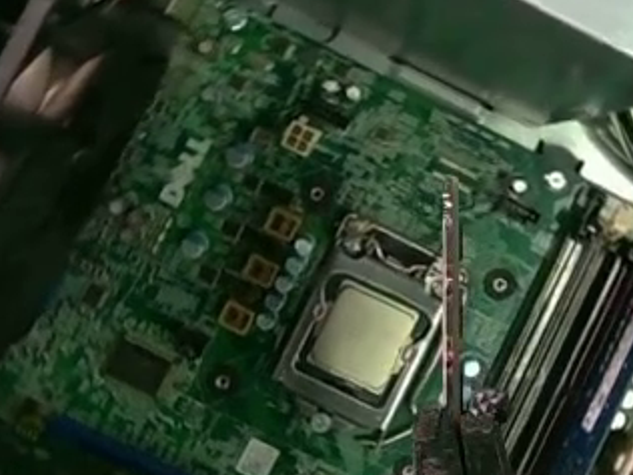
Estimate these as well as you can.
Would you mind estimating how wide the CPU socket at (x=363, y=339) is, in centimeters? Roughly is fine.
Roughly 5 cm.
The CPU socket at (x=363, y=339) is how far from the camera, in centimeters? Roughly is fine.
28 cm.
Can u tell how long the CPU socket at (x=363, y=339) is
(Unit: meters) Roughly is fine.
It comes to about 0.07 m.
